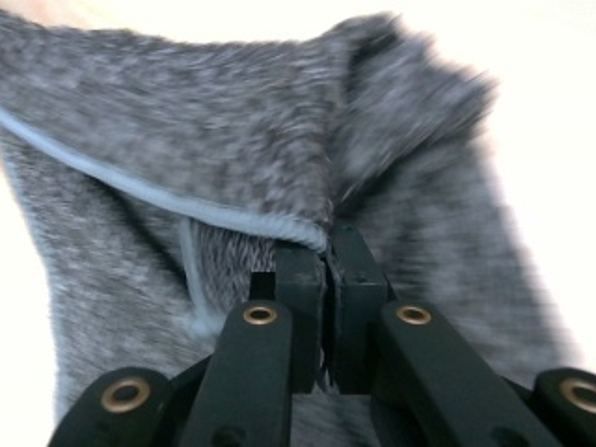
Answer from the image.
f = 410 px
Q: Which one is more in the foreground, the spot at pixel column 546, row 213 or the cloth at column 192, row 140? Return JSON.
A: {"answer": "cloth at column 192, row 140"}
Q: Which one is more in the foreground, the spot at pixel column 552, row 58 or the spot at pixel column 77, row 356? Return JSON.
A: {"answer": "spot at pixel column 77, row 356"}
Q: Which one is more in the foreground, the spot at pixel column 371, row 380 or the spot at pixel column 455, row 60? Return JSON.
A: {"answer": "spot at pixel column 371, row 380"}
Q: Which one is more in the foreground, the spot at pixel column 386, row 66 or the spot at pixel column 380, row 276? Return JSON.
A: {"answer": "spot at pixel column 380, row 276"}
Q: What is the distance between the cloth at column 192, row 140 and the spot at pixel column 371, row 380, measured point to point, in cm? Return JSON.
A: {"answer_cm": 7.4}
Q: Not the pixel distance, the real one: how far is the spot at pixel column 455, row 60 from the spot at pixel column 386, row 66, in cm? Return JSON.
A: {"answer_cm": 5.5}
